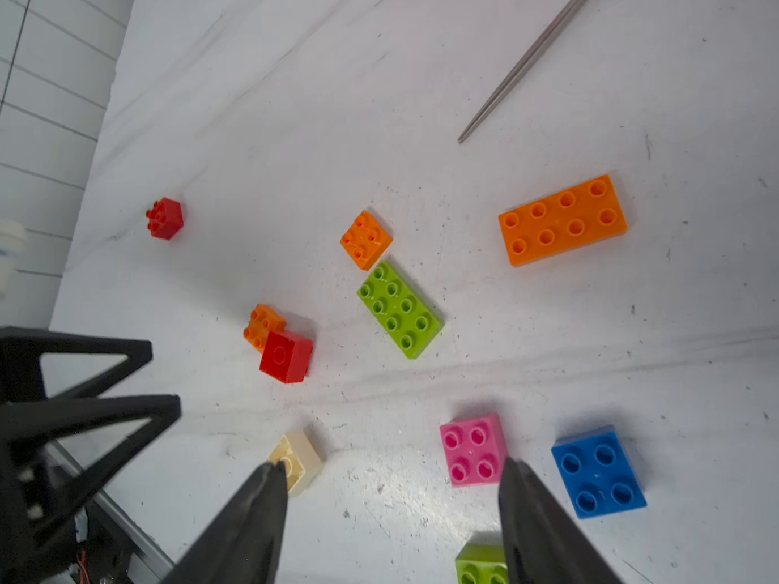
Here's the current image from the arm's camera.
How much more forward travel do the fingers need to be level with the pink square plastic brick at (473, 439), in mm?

Roughly 88 millimetres ahead of the tips.

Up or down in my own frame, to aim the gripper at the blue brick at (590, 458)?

For pointing at the blue brick at (590, 458), the required vertical shift in gripper coordinates is down.

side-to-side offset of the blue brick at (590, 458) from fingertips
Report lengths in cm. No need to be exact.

10 centimetres to the right, roughly.

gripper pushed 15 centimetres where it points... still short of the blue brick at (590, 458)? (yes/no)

No.

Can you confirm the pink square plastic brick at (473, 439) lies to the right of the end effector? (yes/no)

Yes.

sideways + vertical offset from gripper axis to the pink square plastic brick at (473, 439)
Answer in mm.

It's 44 millimetres to the right and 88 millimetres down in the gripper's frame.

